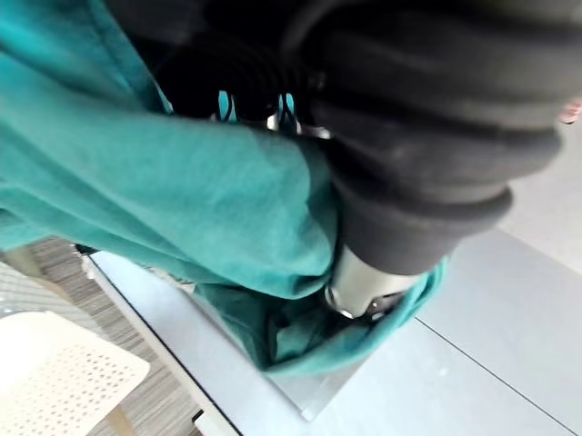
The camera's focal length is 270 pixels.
Which is the far one, pixel (27, 378) or pixel (215, 180)?
=> Pixel (27, 378).
distance pixel (27, 378) and pixel (219, 143)
=> 502 millimeters.
From where this photo was taken, how far away is pixel (219, 143)?
=> 73 millimeters.
Distance of pixel (436, 218) from the lens?
=> 72 millimeters.
In three-dimensional space, how far apart are pixel (371, 45) and pixel (133, 110)?
=> 57 millimeters.
How far are pixel (436, 218) and pixel (215, 180) from each other?
=> 59 millimeters.
Tell me the distance between the camera and pixel (133, 110).
=> 68 millimeters.
Find the distance between pixel (371, 45) and the camera.
=> 54 millimeters.
